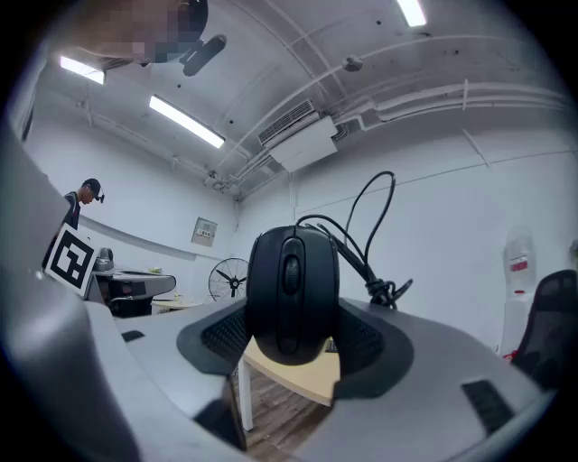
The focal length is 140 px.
- closest to cam between the mouse at pixel (291, 293) and the surface at (232, 185)?
- the mouse at pixel (291, 293)
- closest to cam between the surface at (227, 229) and the surface at (404, 267)?
- the surface at (404, 267)
- closest to cam between the surface at (206, 220) and the surface at (293, 193)?
- the surface at (293, 193)
- closest to cam between the surface at (387, 145) and the surface at (220, 194)?
- the surface at (387, 145)
